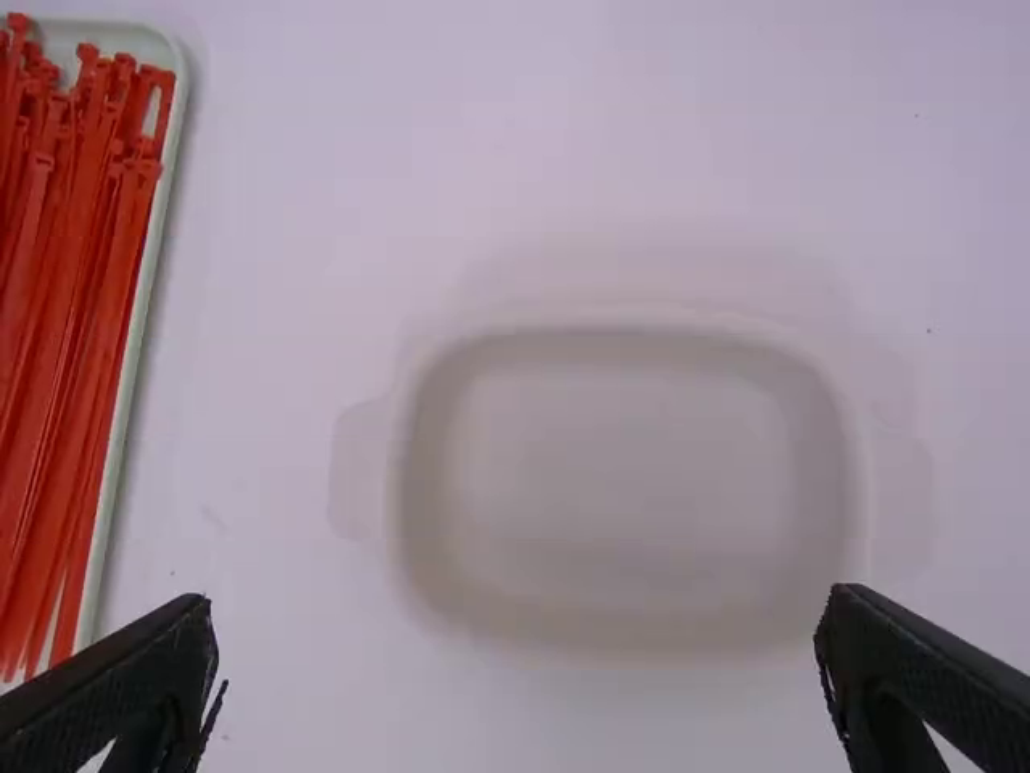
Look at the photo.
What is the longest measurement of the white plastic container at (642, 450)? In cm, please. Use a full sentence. A ruler laid along the white plastic container at (642, 450) would read about 27.4 centimetres.
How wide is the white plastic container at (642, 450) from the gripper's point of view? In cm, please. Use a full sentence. Side to side, the width of the white plastic container at (642, 450) is about 19.4 centimetres.
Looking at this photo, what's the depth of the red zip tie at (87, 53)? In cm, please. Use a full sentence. The distance between the lens and the red zip tie at (87, 53) is 33.8 centimetres.
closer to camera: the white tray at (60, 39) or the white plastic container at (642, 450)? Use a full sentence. Between the white tray at (60, 39) and the white plastic container at (642, 450), the one that comes first in depth is the white plastic container.
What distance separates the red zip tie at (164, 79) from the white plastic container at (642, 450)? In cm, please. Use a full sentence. The distance separating the red zip tie at (164, 79) and the white plastic container at (642, 450) is roughly 31.5 centimetres.
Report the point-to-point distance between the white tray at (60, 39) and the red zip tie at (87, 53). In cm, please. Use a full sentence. The actual distance between the white tray at (60, 39) and the red zip tie at (87, 53) is close to 2.2 centimetres.
